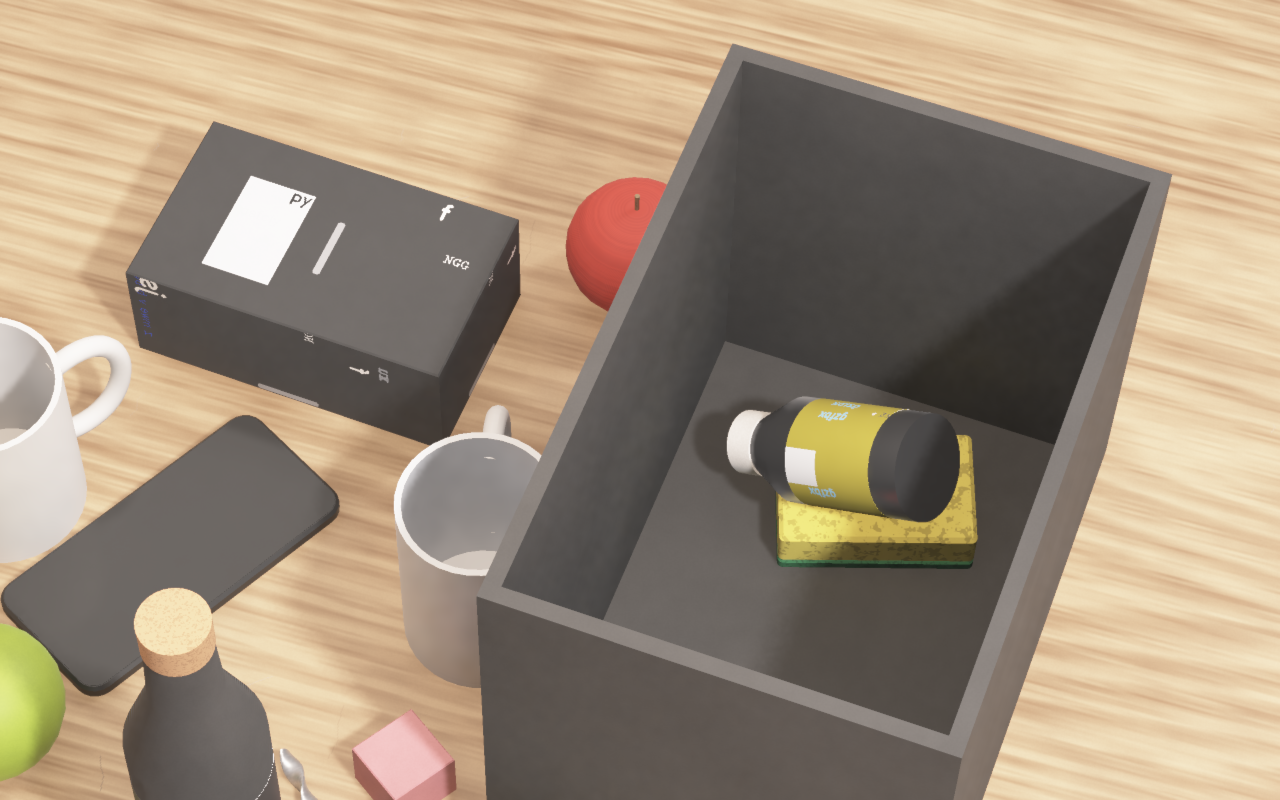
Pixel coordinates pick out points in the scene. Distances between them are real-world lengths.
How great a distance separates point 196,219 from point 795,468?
1.039 feet

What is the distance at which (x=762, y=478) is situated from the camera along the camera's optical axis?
1625 mm

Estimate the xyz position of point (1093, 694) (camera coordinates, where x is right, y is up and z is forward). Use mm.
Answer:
(209, -136, 1567)

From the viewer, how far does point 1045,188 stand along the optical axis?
148.3 cm

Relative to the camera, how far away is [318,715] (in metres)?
1.555

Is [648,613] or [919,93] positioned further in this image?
[919,93]

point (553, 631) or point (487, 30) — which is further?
point (487, 30)

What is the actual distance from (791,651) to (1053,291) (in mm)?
205

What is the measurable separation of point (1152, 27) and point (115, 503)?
59.8 cm

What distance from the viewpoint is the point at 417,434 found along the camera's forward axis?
1631mm

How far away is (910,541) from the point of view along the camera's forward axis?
157.8cm

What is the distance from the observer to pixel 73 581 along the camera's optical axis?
158.2 centimetres

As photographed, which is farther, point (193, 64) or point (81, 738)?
point (193, 64)

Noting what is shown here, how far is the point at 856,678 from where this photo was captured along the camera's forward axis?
156.6 centimetres

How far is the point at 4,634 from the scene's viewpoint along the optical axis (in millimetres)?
1506

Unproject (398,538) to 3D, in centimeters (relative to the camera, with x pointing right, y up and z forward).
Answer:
(-10.7, -6.1, 150.2)

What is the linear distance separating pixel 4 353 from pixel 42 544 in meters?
0.092
